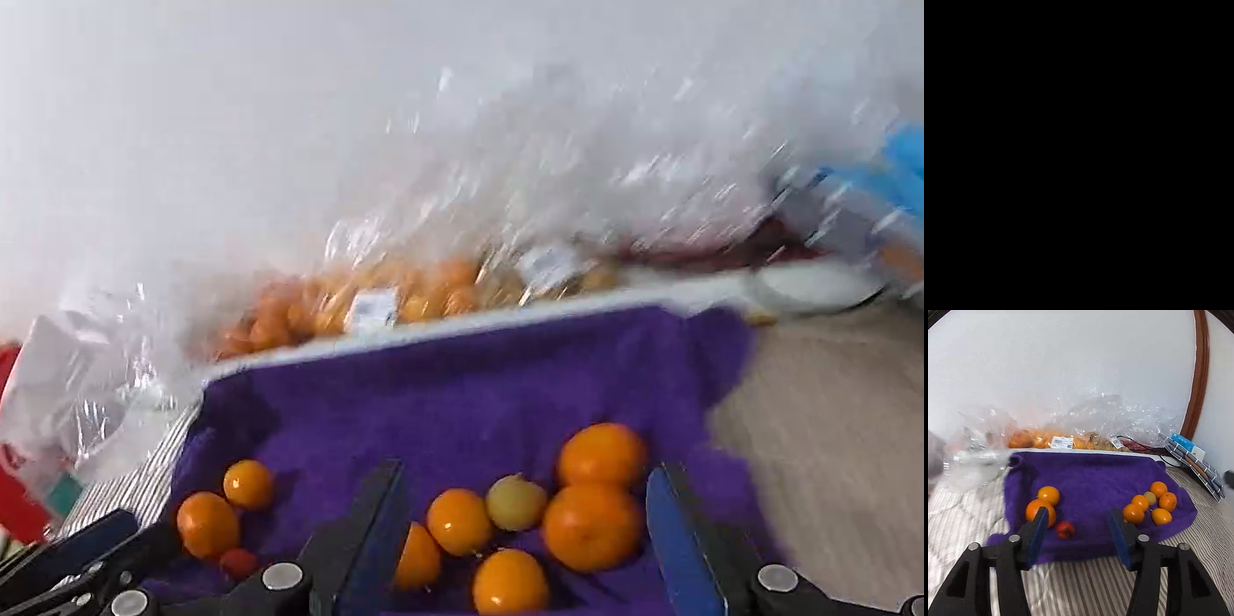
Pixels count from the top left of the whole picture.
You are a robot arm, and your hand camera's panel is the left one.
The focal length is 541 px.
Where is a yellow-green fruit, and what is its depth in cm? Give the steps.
Location: (514, 502)
Endpoints: (500, 529), (529, 481)
Apparent span = √((529 − 500)² + (529 − 481)²) = 56 px
Real span ≈ 2.7 cm
Depth = focal length × real span / apparent span = 541 × 2.7 / 56 = 26.1 cm
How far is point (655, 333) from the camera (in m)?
0.318
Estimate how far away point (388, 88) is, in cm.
44.4
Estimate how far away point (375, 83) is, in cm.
44.1
